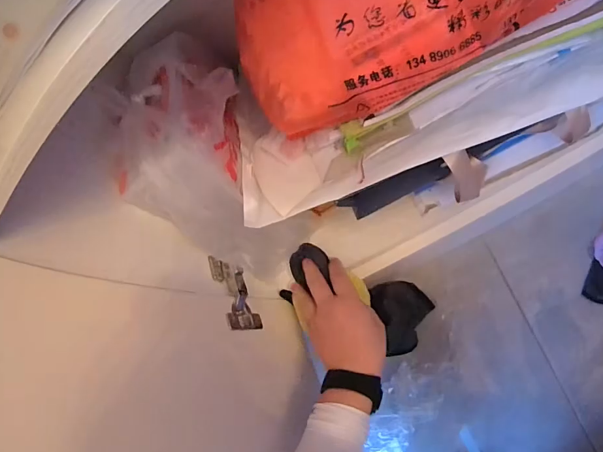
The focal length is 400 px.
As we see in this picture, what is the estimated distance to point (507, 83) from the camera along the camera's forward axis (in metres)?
0.33

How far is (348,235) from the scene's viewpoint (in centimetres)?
53.7

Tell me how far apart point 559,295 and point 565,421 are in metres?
0.20

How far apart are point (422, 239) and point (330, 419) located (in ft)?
0.86

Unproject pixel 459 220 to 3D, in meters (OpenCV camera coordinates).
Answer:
(0.200, -0.005, 0.483)

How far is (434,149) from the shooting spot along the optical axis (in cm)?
36.1

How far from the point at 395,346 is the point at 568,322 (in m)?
0.25

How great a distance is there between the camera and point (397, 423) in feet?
1.74

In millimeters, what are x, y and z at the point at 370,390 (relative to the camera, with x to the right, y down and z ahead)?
(61, 173, 393)

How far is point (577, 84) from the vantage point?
0.30 meters

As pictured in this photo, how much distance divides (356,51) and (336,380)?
31.9 cm

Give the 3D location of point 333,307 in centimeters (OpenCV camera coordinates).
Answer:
(3.4, 9.3, 45.6)

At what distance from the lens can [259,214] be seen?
422 mm

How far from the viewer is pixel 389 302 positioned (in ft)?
1.74

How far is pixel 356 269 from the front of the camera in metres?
0.54

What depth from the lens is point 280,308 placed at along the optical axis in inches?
21.64
